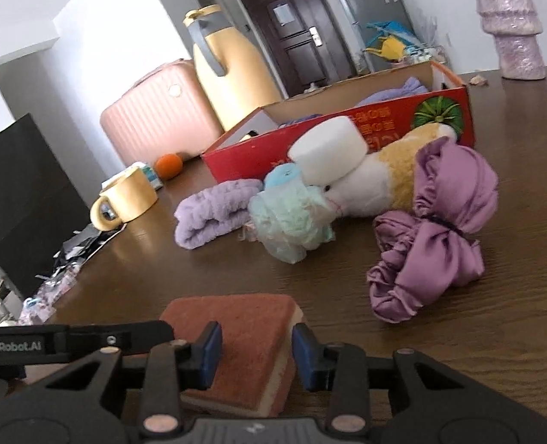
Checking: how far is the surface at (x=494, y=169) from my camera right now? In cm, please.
24.7
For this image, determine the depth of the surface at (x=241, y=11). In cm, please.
405.5
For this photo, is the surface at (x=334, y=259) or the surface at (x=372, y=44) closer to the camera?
surface at (x=334, y=259)
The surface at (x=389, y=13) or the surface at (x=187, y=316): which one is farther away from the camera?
surface at (x=389, y=13)
